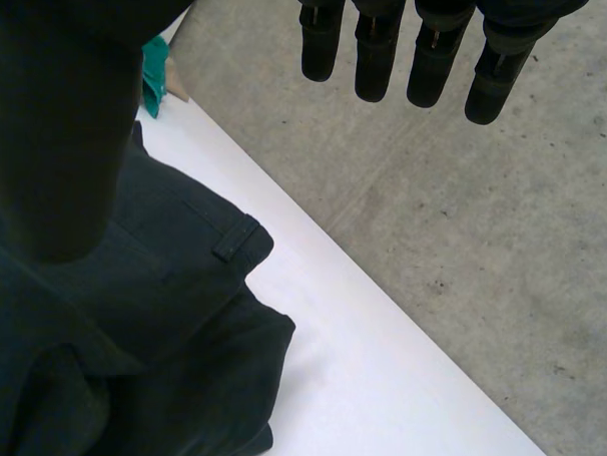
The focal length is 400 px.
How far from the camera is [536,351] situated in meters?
0.593

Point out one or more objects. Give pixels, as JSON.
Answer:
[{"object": "garment", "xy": [139, 321]}]

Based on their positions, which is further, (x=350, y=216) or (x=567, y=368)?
(x=350, y=216)

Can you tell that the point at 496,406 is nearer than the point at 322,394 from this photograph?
No

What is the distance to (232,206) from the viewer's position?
303 mm

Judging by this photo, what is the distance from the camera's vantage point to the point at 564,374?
576mm

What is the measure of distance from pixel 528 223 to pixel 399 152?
23.2 cm

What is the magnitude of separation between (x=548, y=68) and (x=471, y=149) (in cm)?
15.3

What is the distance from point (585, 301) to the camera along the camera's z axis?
56.2 centimetres

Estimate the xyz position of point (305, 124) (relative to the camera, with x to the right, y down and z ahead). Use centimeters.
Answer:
(0.3, -19.9, 76.1)

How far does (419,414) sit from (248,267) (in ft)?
0.927

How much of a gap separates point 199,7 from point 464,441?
3.101ft

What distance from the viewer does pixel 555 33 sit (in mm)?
568

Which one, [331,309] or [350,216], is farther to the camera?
[350,216]

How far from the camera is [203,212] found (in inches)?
11.05

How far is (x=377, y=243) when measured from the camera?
70.2cm

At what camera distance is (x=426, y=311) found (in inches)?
26.23

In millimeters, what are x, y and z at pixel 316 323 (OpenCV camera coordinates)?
(14, 105, 437)
